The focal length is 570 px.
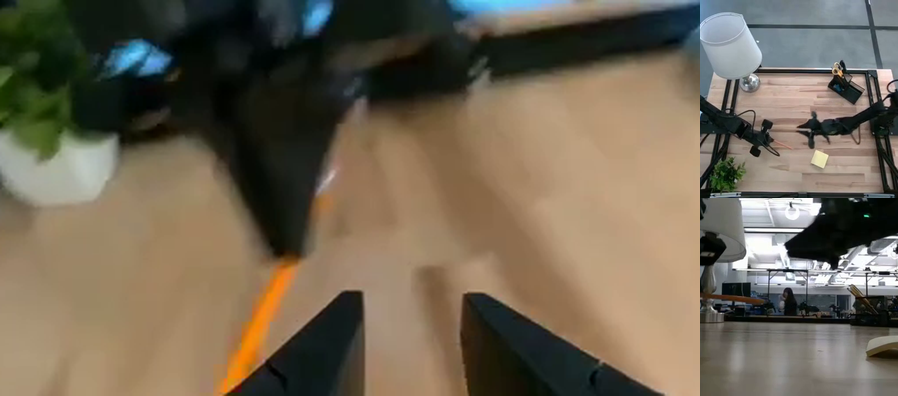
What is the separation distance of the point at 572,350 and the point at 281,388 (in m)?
0.041

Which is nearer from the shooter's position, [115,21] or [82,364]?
[115,21]

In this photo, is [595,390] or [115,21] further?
[115,21]

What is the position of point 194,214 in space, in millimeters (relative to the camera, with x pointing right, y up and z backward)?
(-109, -12, -406)

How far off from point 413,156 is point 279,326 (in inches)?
7.14

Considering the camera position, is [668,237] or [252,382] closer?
[252,382]

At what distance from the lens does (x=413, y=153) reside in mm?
435

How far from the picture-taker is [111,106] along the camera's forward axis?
27.0cm

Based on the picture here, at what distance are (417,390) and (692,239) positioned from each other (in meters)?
0.184

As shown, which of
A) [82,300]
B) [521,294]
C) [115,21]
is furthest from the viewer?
[82,300]

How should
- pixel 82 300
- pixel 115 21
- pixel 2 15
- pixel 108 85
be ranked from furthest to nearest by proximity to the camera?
pixel 2 15 > pixel 82 300 > pixel 108 85 > pixel 115 21

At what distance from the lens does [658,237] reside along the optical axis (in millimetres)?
323

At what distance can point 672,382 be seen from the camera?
0.246 meters

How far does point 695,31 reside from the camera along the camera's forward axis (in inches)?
18.64

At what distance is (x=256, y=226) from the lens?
0.243 metres

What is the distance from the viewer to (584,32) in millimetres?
546

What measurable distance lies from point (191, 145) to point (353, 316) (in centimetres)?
42.9

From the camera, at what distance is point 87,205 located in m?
0.436

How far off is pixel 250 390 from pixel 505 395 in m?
0.037

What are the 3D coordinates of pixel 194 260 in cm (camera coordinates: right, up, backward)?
(-9.8, -4.0, -36.4)

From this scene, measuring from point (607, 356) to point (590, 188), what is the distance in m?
0.139

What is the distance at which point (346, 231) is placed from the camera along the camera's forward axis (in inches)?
14.50

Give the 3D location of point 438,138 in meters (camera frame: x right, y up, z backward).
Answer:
(0.069, 0.045, -0.448)
